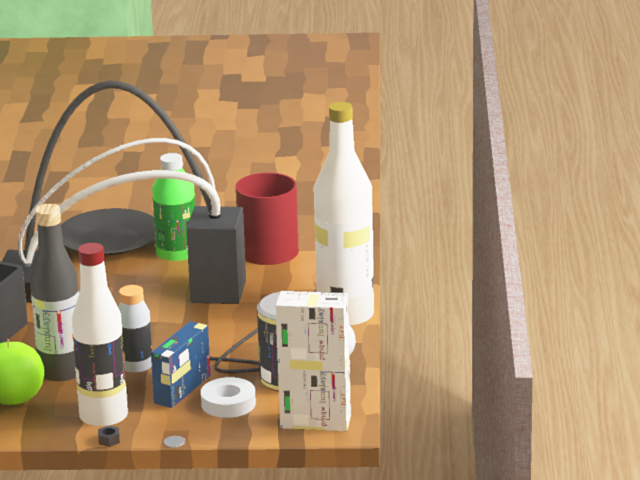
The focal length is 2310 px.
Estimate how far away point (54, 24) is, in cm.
455.8
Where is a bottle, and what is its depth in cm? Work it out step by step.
Location: (98, 344)
Opposite edges: (73, 336), (121, 332)
Apparent size = √((121 - 73)² + (336 - 332)²) = 48 px
Physical size ≈ 5.8 cm
Depth = focal length × physical size / apparent size = 2310 × 5.8 / 48 = 279.1 cm
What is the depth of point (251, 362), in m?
2.999
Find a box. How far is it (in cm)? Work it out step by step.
Location: (180, 364)
Opposite edges: (179, 331), (182, 398)
Apparent size = √((182 - 179)² + (398 - 331)²) = 67 px
Physical size ≈ 8.5 cm
Depth = focal length × physical size / apparent size = 2310 × 8.5 / 67 = 293.1 cm
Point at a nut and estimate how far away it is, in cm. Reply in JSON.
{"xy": [108, 436], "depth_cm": 282.0}
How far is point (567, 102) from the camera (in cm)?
574.7
